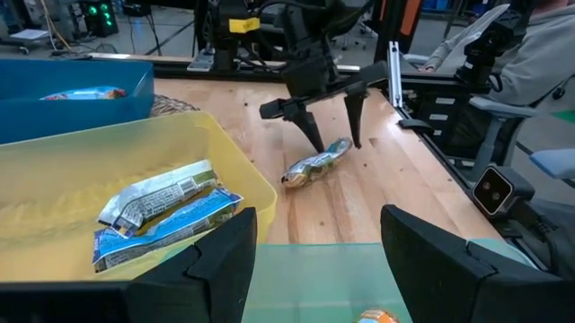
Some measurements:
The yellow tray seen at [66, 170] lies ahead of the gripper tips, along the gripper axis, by 7.5 inches.
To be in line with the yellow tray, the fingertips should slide 9.8 inches left.
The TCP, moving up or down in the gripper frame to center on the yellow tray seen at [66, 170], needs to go 2.2 inches down.
